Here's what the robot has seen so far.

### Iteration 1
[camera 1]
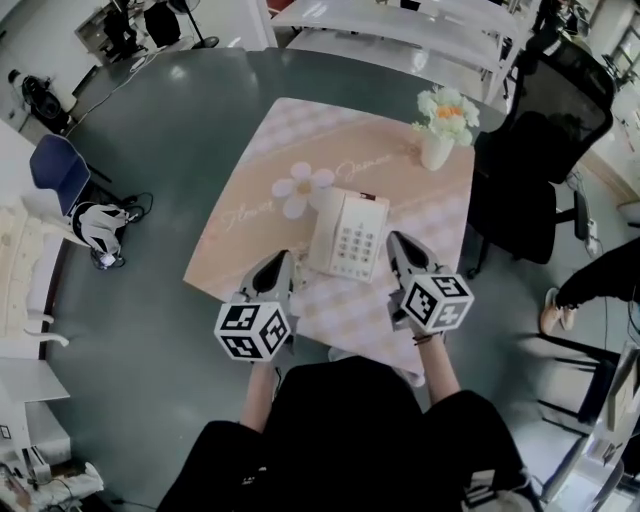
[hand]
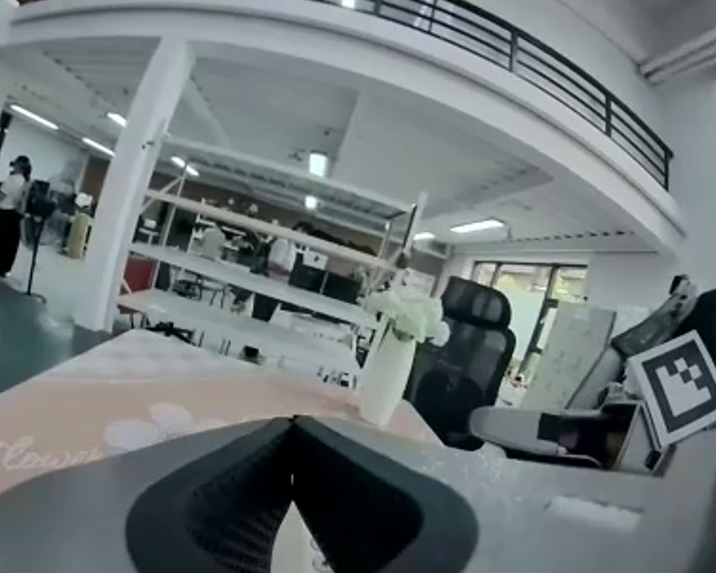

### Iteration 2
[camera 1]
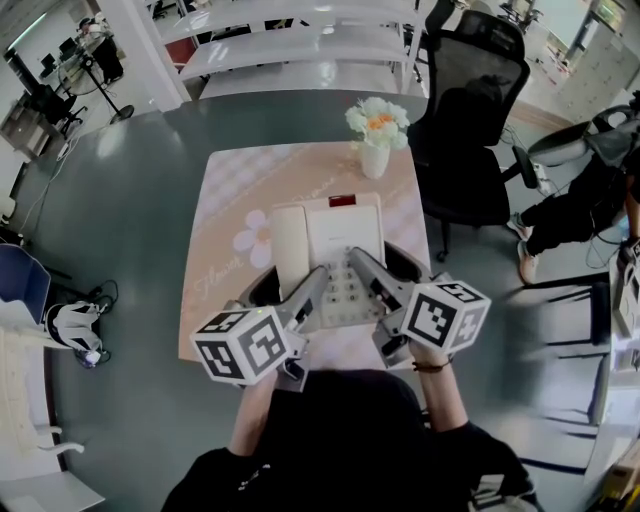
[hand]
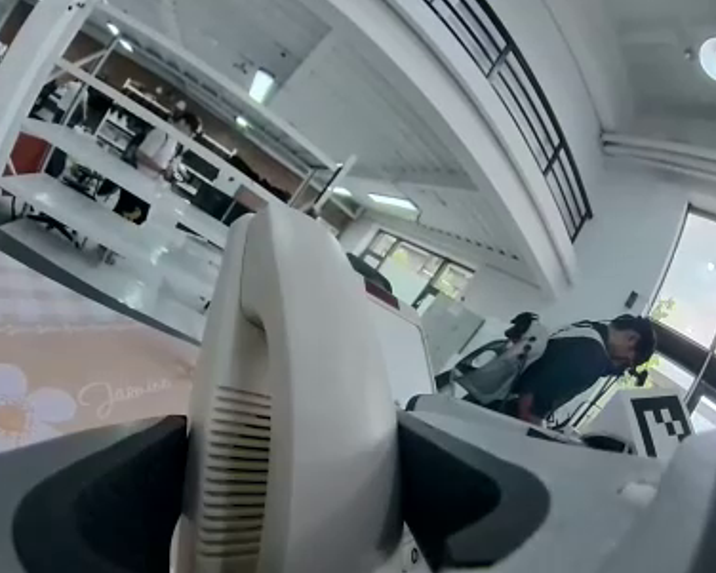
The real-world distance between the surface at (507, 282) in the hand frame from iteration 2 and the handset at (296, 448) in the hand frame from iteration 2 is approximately 4.2 m.
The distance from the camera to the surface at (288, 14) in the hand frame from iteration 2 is 1.8 m.
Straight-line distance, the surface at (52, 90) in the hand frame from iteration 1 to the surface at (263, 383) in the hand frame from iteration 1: 5.5 m.
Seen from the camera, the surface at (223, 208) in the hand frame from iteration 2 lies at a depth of 2.2 m.
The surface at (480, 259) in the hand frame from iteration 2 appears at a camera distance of 4.2 m.
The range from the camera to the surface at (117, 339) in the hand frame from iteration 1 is 0.5 m.
